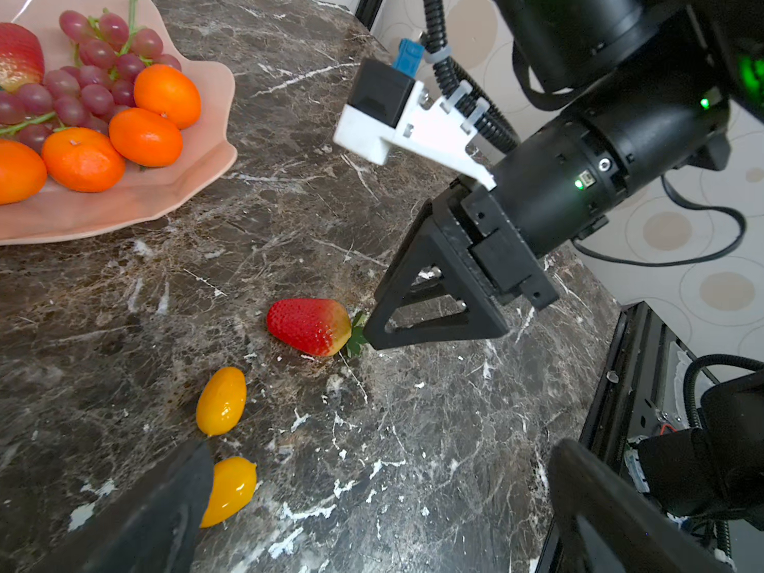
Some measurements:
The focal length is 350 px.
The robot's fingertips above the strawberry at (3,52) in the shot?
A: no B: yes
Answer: A
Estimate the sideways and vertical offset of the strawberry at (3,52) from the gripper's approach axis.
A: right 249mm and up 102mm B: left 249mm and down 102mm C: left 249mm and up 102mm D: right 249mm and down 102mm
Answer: C
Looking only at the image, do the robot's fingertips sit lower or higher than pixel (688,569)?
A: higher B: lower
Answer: A
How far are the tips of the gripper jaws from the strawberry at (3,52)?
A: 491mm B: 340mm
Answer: B
